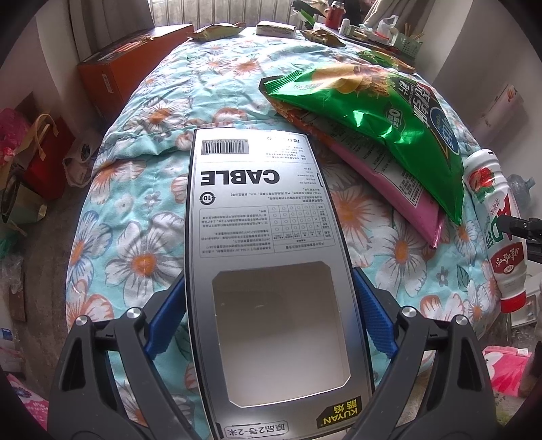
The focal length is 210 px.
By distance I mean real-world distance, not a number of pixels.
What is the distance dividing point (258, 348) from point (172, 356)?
0.186 ft

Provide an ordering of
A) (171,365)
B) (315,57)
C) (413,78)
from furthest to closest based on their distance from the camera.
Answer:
(413,78)
(315,57)
(171,365)

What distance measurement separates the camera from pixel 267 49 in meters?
0.237

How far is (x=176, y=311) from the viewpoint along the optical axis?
8.5 cm

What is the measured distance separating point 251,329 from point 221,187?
7.2cm

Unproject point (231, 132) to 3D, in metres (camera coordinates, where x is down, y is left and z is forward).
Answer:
(-0.055, 0.027, 0.129)

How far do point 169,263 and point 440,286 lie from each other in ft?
0.675

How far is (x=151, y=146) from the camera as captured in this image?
0.149 meters

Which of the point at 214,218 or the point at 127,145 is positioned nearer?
the point at 214,218

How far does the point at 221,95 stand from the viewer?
0.586ft

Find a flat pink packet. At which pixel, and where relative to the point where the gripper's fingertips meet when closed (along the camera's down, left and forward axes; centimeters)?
(396, 183), offset (-5.9, -9.6, 0.9)

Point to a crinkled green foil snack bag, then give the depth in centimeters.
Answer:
(372, 111), 14.3 centimeters

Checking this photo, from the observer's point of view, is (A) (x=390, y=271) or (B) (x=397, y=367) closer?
(B) (x=397, y=367)

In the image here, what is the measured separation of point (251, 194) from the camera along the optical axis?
0.109 metres

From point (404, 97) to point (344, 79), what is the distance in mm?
61

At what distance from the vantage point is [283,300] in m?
0.086

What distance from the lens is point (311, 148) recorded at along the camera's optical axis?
0.138m

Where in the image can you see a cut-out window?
(282, 333)

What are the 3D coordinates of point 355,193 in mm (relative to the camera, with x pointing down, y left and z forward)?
(-17, -64, 150)

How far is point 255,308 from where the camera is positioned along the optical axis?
0.271 ft
